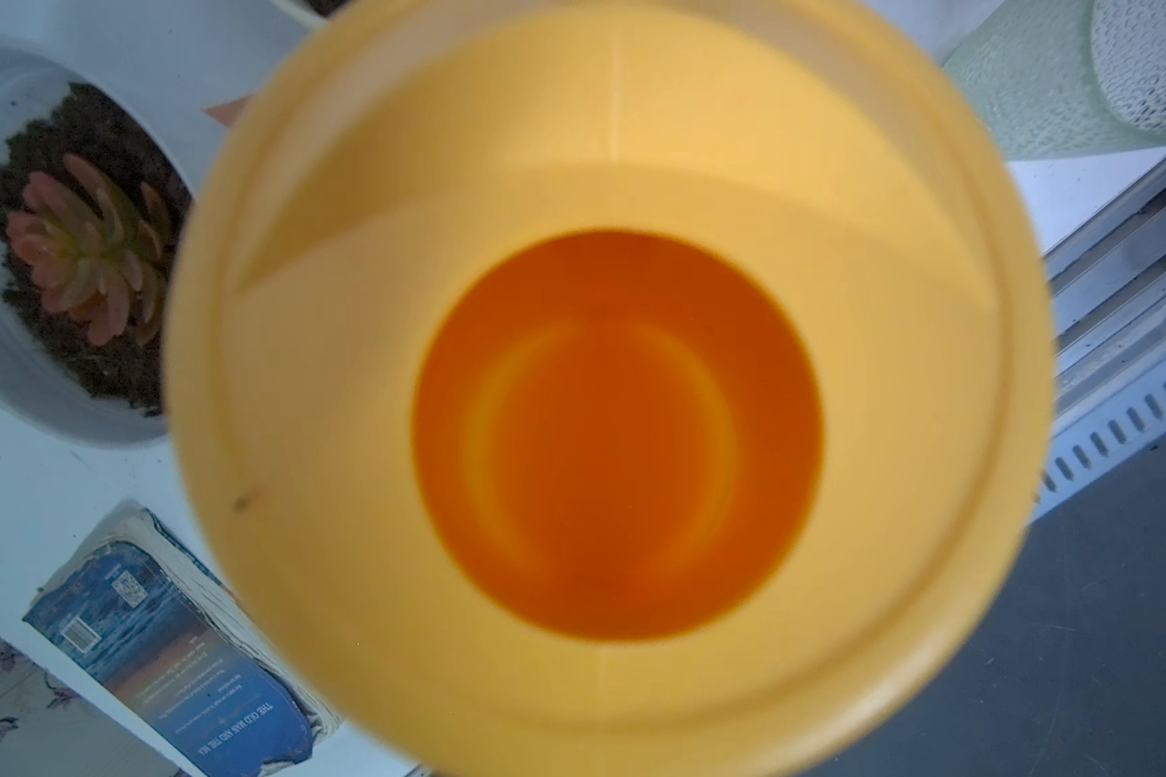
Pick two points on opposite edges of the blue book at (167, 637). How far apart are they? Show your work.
Real size ≈ 21.0 cm
Edges: (74, 556), (306, 758)
Size in the image = sqrt((306 - 74)^2 + (758 - 556)^2) = 308 px
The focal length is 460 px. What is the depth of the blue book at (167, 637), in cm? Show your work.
Distance = focal length * real size / size in the image = 460 * 21.0 / 308 = 31.4 cm
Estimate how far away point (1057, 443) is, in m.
0.276
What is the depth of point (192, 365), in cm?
6.4
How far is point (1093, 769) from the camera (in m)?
0.338
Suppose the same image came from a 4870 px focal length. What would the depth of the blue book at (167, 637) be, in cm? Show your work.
Distance = focal length * real size / size in the image = 4870 * 21.0 / 308 = 332.0 cm
